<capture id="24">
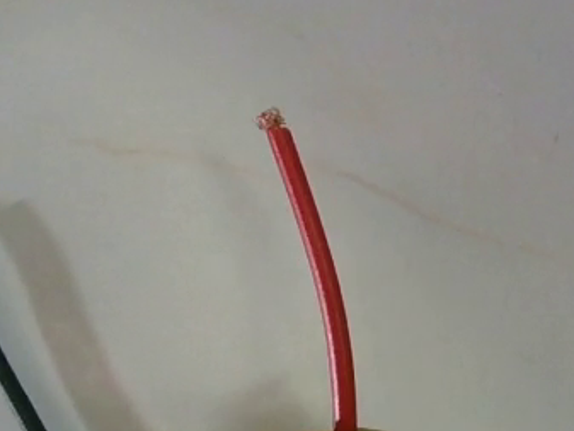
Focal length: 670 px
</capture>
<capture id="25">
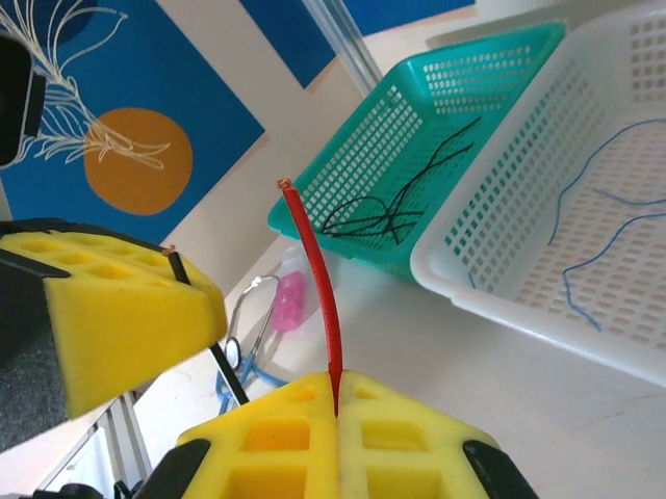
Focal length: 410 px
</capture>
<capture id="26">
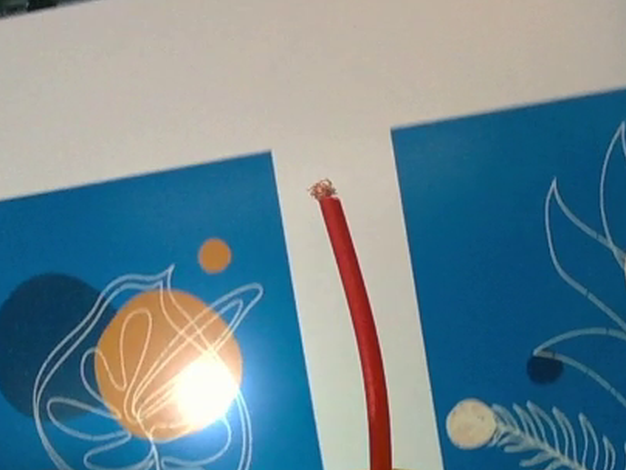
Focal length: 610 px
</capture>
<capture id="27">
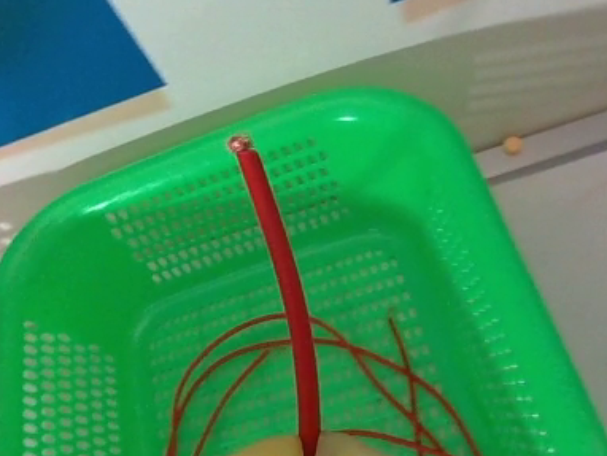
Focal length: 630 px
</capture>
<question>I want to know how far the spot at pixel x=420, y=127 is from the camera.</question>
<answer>The camera is 312 millimeters from the spot at pixel x=420, y=127.</answer>
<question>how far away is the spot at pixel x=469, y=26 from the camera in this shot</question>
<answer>About 339 millimeters.</answer>
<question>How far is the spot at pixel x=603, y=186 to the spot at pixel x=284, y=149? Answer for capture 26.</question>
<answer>I get 321 millimeters.</answer>
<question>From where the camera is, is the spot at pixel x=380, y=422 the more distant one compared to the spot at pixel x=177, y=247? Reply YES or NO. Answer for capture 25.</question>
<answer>NO.</answer>
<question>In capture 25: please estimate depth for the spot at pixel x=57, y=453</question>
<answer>Somewhere near 659 millimeters.</answer>
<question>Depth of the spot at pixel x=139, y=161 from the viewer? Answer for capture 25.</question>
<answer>Around 625 millimeters.</answer>
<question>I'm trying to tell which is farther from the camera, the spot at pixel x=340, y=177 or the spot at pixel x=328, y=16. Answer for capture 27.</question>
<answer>That would be the spot at pixel x=340, y=177.</answer>
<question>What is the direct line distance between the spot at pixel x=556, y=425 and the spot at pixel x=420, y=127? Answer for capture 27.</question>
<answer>approx 152 millimeters</answer>
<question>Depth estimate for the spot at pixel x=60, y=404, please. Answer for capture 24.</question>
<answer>It's 121 millimeters away.</answer>
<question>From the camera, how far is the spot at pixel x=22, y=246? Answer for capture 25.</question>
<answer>Approximately 106 millimeters.</answer>
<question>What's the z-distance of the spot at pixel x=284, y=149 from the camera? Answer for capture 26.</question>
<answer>637 millimeters, roughly.</answer>
